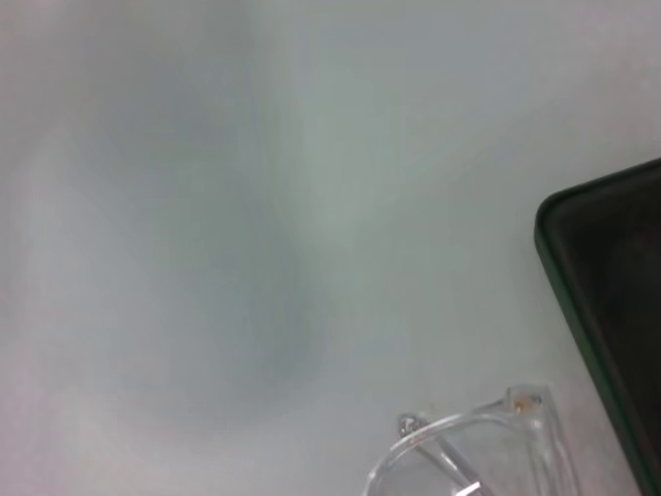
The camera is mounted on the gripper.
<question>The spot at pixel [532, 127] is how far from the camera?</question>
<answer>254 millimeters</answer>
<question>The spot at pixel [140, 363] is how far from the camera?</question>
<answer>245 millimeters</answer>
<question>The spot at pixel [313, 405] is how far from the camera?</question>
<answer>232 millimeters</answer>
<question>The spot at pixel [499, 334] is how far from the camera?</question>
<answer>231 millimeters</answer>
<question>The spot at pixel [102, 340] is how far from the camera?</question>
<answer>250 millimeters</answer>
